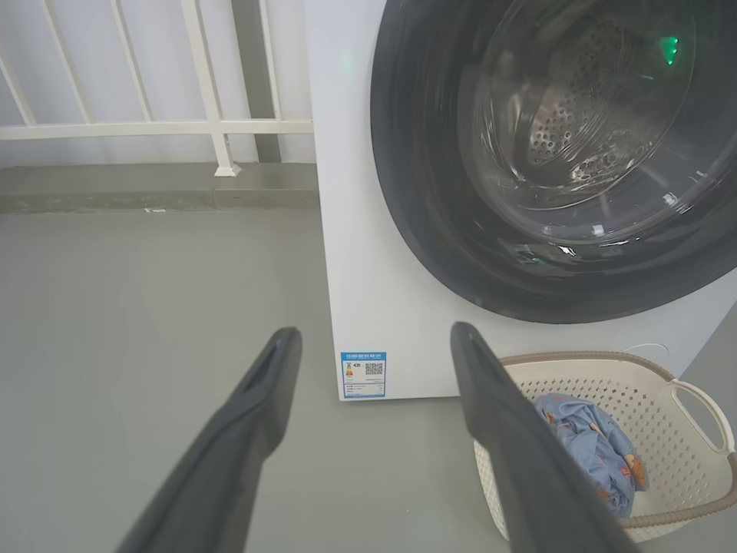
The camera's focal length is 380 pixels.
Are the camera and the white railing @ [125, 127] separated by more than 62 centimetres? Yes.
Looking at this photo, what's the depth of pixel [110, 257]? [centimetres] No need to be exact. 93 centimetres.
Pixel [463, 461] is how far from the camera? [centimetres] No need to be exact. 52 centimetres.
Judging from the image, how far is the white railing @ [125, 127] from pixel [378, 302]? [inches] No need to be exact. 39 inches.
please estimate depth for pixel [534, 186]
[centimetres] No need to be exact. 43 centimetres.
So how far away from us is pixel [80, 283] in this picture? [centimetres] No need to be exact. 84 centimetres.
